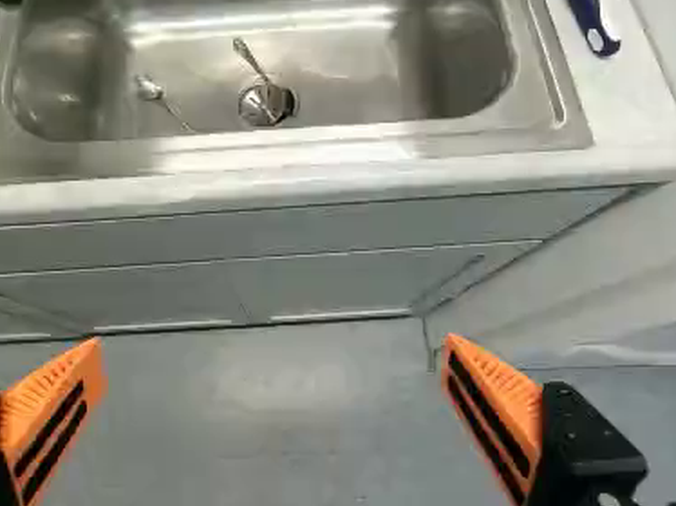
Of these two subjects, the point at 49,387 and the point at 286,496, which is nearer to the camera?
the point at 49,387

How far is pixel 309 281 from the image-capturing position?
750 mm

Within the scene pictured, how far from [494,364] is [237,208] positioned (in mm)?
321

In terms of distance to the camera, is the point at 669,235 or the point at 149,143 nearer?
the point at 149,143

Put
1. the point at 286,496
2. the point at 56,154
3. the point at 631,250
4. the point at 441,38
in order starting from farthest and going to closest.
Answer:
the point at 286,496 → the point at 441,38 → the point at 631,250 → the point at 56,154

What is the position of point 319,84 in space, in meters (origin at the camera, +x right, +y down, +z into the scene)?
(-0.033, -0.271, 0.695)

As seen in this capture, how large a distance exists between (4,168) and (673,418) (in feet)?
5.313

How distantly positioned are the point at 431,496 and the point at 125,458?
80.7 cm

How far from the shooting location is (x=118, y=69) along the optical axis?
24.78 inches

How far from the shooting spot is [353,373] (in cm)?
123.6

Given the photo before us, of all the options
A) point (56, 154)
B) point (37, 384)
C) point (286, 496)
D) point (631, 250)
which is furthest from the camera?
point (286, 496)

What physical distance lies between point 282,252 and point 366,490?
0.851 meters

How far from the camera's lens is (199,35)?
0.697 m

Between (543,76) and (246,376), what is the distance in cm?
100.5

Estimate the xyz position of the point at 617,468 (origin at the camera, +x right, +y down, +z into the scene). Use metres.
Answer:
(0.068, 0.054, 0.119)

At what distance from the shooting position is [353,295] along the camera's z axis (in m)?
0.914

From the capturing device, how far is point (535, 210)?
539mm

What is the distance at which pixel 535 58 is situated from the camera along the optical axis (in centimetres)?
48.6

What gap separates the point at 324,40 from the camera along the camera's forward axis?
724mm

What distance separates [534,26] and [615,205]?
0.763ft

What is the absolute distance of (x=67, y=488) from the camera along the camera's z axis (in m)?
1.046

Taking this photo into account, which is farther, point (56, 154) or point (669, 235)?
point (669, 235)

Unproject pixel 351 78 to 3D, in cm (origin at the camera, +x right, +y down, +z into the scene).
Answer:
(1.9, -27.9, 70.3)
